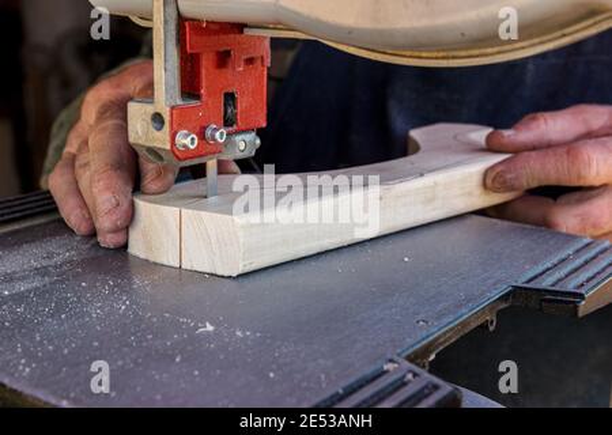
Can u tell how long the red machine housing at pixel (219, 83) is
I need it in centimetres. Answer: 7.8
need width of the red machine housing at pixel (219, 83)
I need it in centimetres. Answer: 5.1
